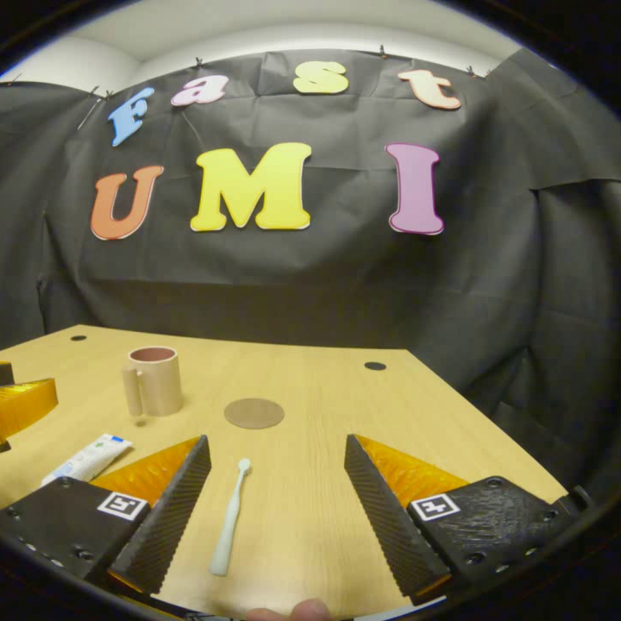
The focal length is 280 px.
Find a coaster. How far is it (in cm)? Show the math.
Pixel: (254, 413)
Edge pixels: (224, 413), (284, 413)
Size in the image = 284 - 224 = 60 px
Actual size ≈ 8.9 cm
Depth = focal length × actual size / size in the image = 280 × 8.9 / 60 = 41.5 cm
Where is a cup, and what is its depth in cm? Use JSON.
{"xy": [153, 380], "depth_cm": 33.1}
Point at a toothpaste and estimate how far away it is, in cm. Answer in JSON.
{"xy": [87, 458], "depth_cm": 20.0}
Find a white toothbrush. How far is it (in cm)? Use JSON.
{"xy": [231, 517], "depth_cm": 18.1}
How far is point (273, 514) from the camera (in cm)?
19.5
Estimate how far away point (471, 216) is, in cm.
56.7
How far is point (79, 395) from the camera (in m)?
0.358
